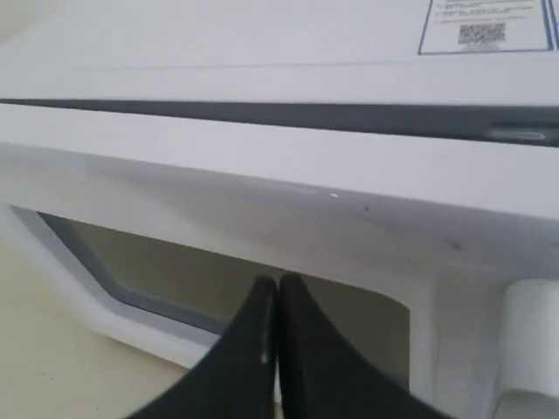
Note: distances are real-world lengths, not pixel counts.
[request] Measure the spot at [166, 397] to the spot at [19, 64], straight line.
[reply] 10.8 inches
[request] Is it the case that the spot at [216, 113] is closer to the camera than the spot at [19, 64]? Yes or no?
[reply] yes
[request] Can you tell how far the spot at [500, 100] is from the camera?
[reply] Roughly 5.5 inches.
